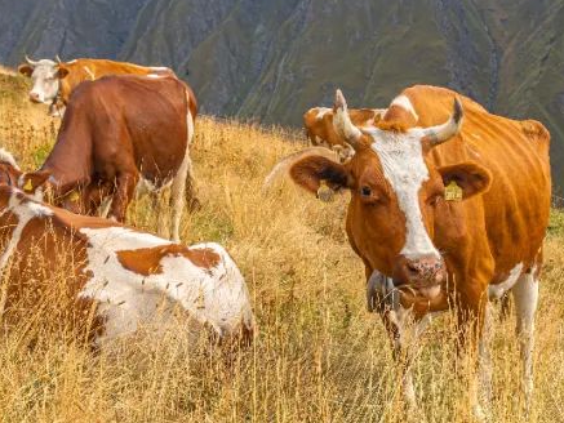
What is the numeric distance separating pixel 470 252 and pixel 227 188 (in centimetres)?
637

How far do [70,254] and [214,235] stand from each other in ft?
13.8

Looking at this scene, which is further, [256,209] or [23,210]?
[256,209]

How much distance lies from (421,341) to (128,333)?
80.9 inches

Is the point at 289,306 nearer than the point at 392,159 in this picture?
No

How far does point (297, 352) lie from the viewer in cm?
618

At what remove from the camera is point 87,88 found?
9.09 m

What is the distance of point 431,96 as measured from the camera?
662 cm

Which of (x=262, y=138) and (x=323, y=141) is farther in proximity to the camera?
(x=262, y=138)

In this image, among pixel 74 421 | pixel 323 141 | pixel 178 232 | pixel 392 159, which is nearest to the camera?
pixel 74 421

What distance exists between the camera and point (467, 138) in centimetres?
618

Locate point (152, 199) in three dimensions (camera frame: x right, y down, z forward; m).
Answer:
(-1.70, -0.16, 11.07)

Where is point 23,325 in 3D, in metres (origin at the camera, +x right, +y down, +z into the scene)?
(-1.60, 0.72, 5.26)

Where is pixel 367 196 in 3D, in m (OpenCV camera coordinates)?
(0.54, -0.09, 4.97)

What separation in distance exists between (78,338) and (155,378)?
0.83 metres

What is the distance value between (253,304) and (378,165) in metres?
2.53

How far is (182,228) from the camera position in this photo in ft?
34.0

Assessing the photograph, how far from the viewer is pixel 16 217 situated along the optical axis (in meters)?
6.27

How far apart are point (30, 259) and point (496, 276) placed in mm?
3500

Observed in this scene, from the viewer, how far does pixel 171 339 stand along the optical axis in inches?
208

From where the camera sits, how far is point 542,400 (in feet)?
18.0

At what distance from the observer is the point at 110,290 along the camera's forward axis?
5.62 meters

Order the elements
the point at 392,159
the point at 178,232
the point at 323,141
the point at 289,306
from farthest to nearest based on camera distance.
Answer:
1. the point at 323,141
2. the point at 178,232
3. the point at 289,306
4. the point at 392,159
